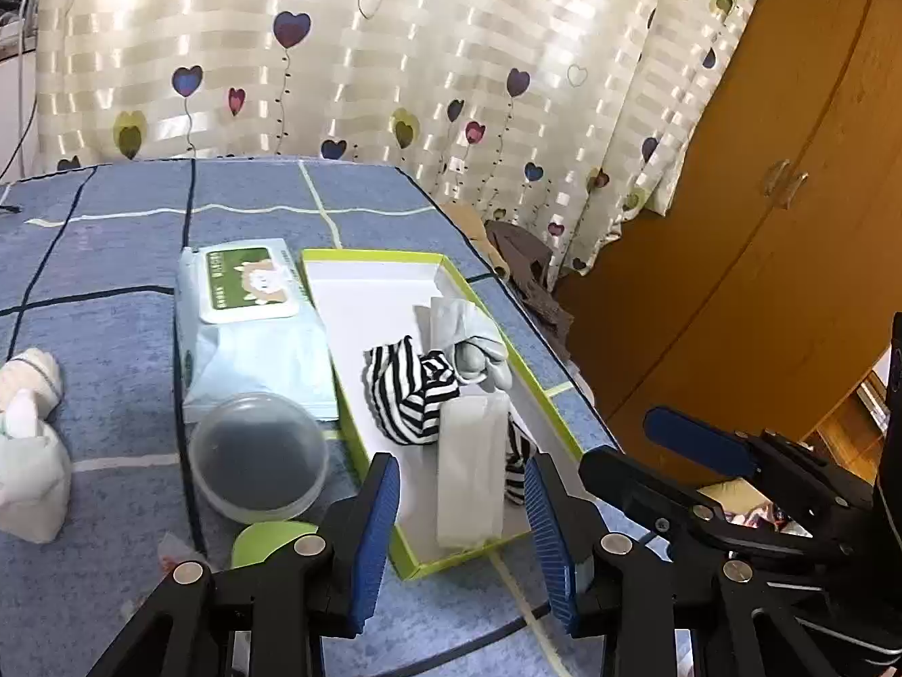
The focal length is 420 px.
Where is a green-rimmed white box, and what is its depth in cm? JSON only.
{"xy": [387, 258], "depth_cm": 39.4}
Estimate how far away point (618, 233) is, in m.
1.005
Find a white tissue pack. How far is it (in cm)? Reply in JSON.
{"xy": [471, 474], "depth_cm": 24.5}
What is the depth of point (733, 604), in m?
0.055
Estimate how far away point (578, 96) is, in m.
0.733
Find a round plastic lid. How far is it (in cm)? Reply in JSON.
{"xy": [258, 454], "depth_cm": 18.1}
